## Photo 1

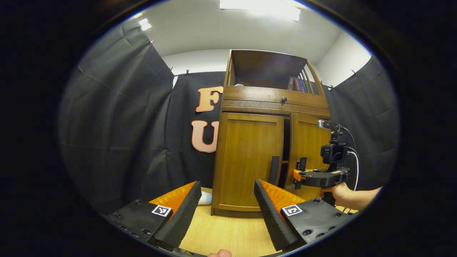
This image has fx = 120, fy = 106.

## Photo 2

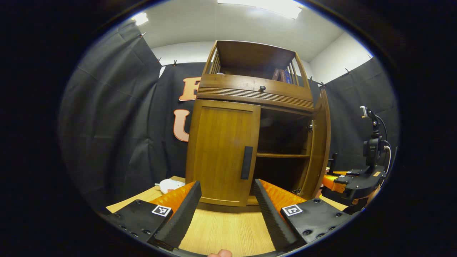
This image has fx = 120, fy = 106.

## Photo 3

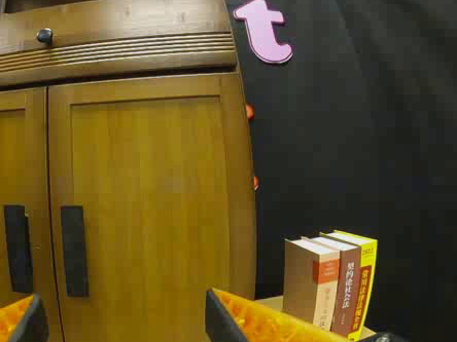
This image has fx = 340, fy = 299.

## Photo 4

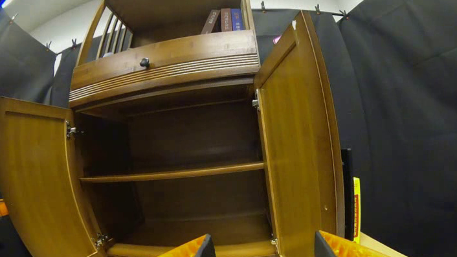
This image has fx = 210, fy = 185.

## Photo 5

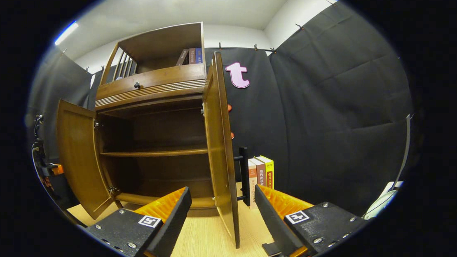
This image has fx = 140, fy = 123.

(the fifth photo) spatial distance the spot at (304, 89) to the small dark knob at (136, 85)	1126 mm
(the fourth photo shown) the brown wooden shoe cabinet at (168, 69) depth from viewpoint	504 mm
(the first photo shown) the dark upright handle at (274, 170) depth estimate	412 mm
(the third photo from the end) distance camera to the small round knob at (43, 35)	401 mm
